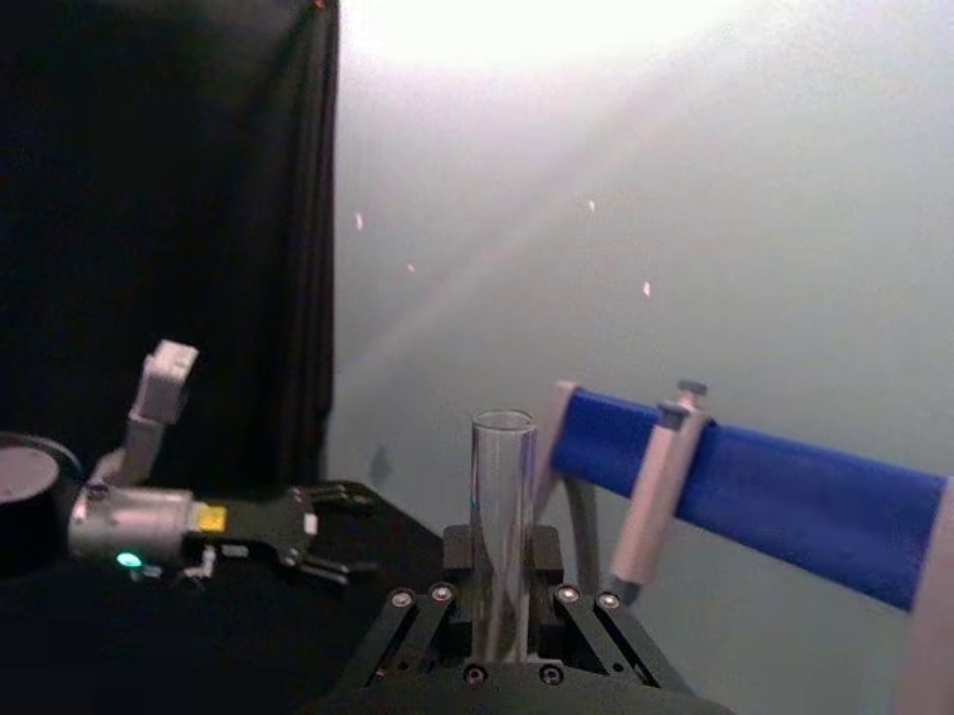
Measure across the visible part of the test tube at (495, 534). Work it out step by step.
Actual span: about 1.4 cm
Edge pixels: (471, 534), (528, 536)
Span in pixels = sqrt((528 - 471)^2 + (536 - 534)^2) = 57 px
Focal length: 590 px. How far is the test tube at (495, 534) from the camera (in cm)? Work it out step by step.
Depth = focal length * actual span / span in pixels = 590 * 1.4 / 57 = 14.5 cm
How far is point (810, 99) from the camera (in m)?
0.44
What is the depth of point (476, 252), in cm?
76.1
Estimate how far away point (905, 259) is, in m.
0.39
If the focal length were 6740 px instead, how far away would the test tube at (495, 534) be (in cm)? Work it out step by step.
Depth = focal length * actual span / span in pixels = 6740 * 1.4 / 57 = 165.5 cm
